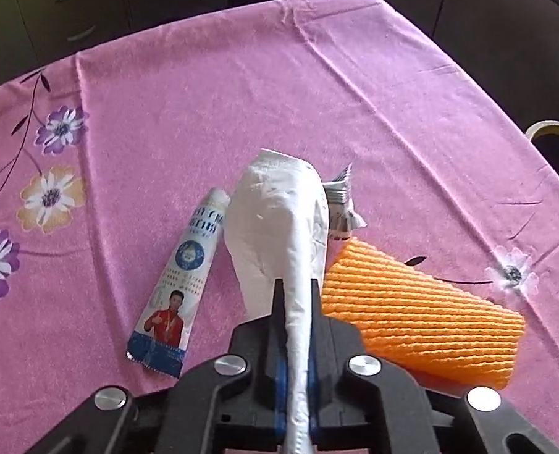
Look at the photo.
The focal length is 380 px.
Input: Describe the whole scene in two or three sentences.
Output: A black gripper reaches over a pink cloth printed with flowers, with a white, spoon-shaped object between its fingers. On the cloth lie a white and blue tube with a picture of a person in red, a ribbed orange item and a small silvery object. Dark surfaces show at the top corners.
Input: How much farther from the viewer is the pink tablecloth at <235, 91> than the orange foam sleeve at <420, 319>?
Output: 14.9 cm.
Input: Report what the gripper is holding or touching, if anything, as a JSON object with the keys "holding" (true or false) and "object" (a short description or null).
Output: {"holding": true, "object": "white spoon-shaped object"}
Input: Which is more close to camera, the point at <511, 247> or the toothpaste tube at <180, 282>?
Output: The toothpaste tube at <180, 282>.
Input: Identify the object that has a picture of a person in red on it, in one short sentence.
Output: It is a small white and blue tube that looks like a tube of toothpaste or cream.
